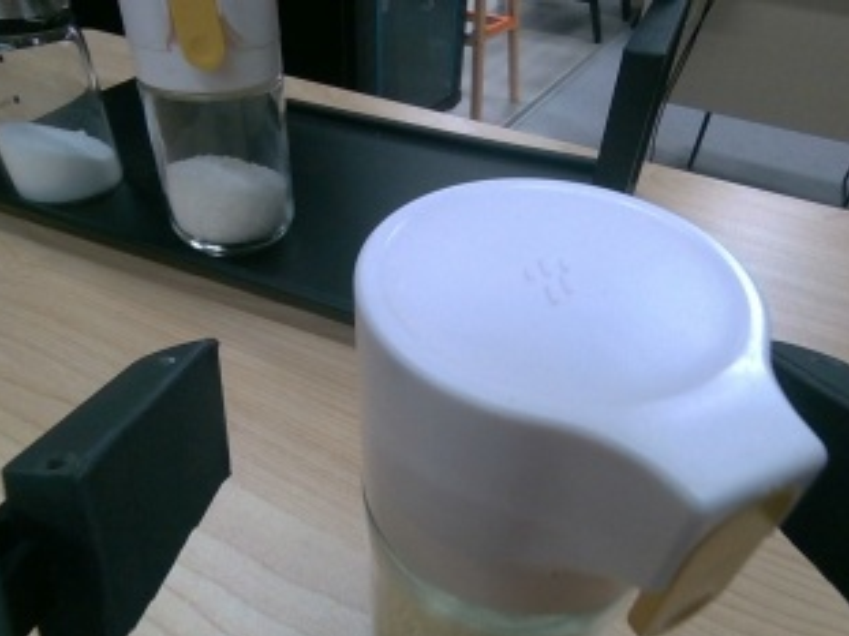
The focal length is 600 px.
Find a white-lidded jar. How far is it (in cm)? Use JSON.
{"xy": [596, 454], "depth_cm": 6.5}
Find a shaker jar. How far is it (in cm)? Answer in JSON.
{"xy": [17, 42], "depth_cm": 26.9}
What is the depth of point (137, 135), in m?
0.391
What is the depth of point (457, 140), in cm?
39.5
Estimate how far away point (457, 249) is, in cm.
9.1
